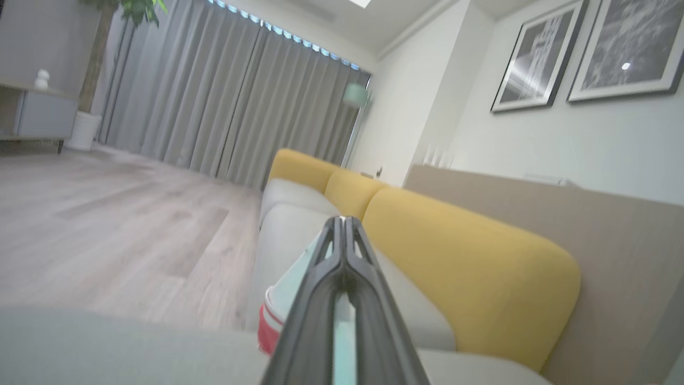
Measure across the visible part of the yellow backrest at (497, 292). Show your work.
Actual size ≈ 76.3 cm
Edges: (382, 252), (568, 317)
Apparent size = sqrt((568 - 382)^2 + (317 - 252)^2) = 197 px
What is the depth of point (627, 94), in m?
1.016
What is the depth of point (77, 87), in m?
2.294
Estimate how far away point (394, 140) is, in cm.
239.1
